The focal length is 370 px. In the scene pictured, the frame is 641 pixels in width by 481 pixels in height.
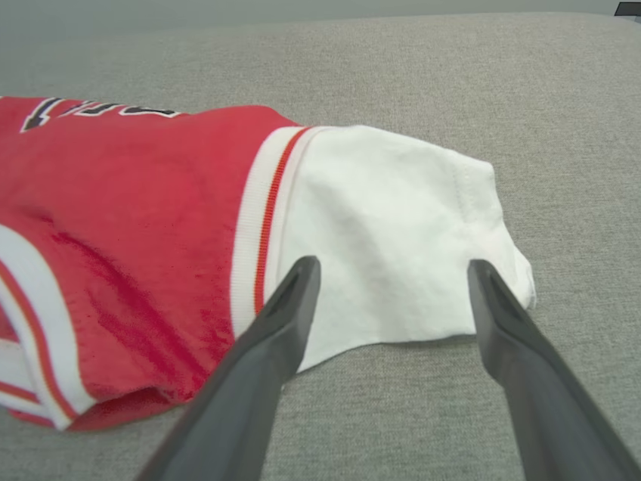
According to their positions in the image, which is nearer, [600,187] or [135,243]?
[135,243]

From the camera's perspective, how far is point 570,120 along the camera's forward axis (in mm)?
217

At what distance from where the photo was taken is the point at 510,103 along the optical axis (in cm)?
23.3

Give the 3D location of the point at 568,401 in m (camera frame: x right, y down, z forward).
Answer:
(0.043, 0.028, 0.059)

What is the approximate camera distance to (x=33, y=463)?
152 millimetres

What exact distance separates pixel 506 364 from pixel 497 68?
0.861 ft

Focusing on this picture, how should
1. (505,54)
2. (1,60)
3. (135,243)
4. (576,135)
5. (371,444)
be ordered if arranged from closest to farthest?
(371,444), (135,243), (576,135), (505,54), (1,60)

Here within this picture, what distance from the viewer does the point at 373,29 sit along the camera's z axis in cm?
32.7

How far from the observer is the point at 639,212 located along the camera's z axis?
6.74 inches

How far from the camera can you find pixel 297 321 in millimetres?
87

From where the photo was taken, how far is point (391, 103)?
245 millimetres

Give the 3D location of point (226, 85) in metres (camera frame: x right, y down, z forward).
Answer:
(-0.067, -0.113, 0.281)

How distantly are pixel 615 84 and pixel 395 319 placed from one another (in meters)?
0.254

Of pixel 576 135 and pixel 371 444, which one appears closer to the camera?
pixel 371 444

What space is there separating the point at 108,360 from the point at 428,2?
0.582m

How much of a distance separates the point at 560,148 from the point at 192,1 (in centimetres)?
57.0

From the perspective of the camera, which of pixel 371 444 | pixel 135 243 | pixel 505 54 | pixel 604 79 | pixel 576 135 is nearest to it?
pixel 371 444

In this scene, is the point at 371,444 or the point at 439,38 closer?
the point at 371,444

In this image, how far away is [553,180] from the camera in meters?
0.189

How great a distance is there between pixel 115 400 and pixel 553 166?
241mm

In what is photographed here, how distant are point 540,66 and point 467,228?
19.7 cm

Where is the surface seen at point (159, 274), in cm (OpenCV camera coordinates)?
(-6.1, 1.3, 15.3)

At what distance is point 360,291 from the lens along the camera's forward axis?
0.154 metres
